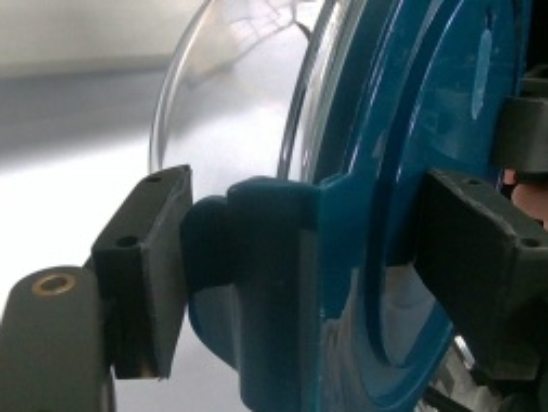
what is distance of the blue lid near column 425, row 150 to the camera
(Unit: centimeters) Number only.
11.0
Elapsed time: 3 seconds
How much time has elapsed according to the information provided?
3 seconds
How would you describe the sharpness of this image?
The image is somewhat soft and grainy, with limited fine detail.
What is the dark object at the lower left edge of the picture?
Part of a gripper
how far behind the point at column 323, row 111, depth-wise, is the point at column 107, row 204 (centimeters)? Number only.
16.8
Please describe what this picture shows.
A close-up view shows black gripper fingers on either side of a glossy blue-teal plastic object with a clear, rounded part behind it, against a pale background.
